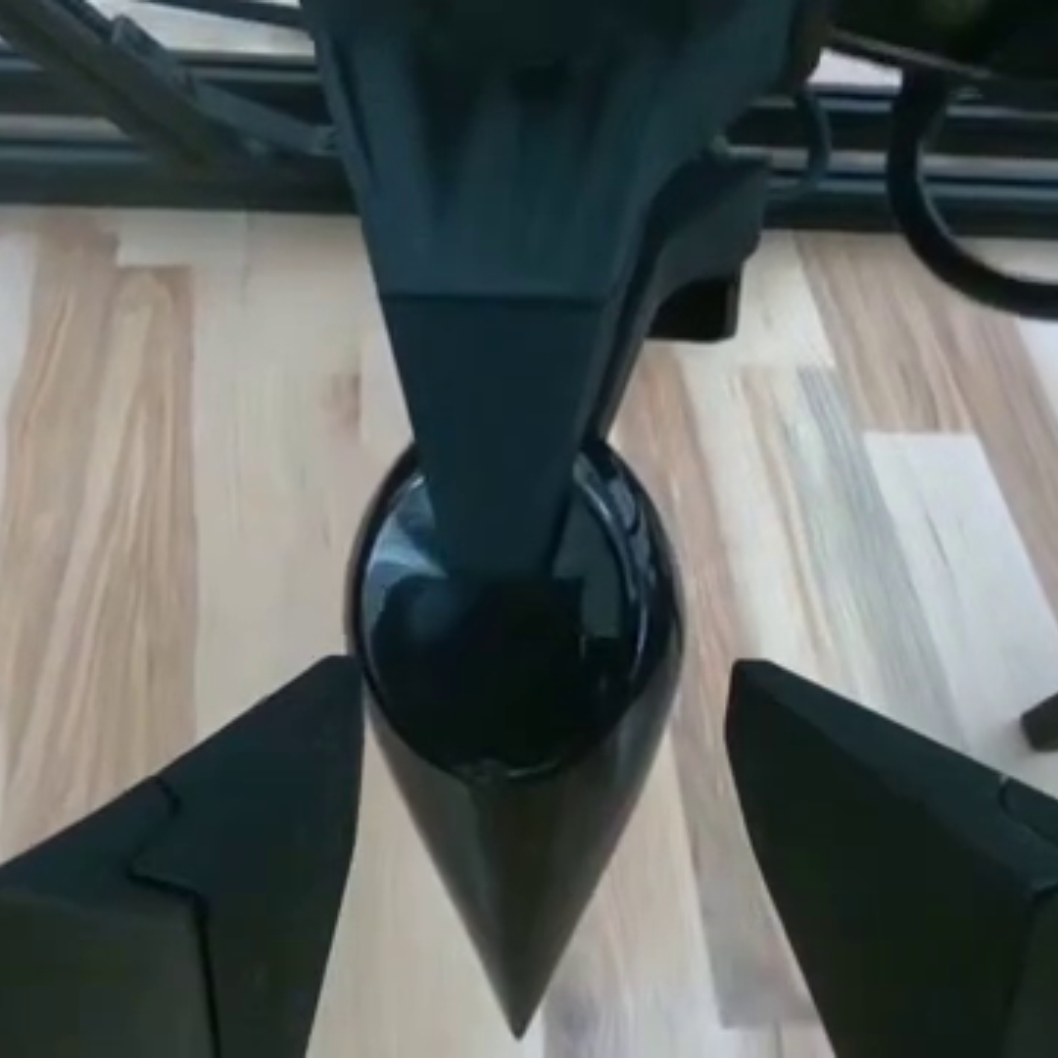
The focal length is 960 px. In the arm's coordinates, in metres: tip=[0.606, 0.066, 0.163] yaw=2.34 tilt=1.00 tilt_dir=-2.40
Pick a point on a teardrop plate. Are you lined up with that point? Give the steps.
Teardrop plate: at (509, 653)
Going straight down, the gripper lands at: (549, 692)
Error right in the picture ~ -0.005 m
Error up in the picture ~ 0.001 m
Picture right, in the arm's axes = (cos(yaw), sin(yaw)) = (cos(2.34), sin(2.34)) = (-0.696, 0.718)
Picture up, in the arm's axes = (-sin(yaw), cos(yaw)) = (-0.718, -0.696)
Move = error right * picture right + error up * picture up = -0.005 * (-0.696, 0.718) + 0.001 * (-0.718, -0.696) = (0.003, -0.004) m
Goal = tip + move = (0.606, 0.066) + (0.003, -0.004) = (0.609, 0.062) m
Length of the move = sqrt(0.003**2 + (-0.004)**2) = 0.005 m
Lined up (within 0.02 m)? 0.005 < 0.02, so yes
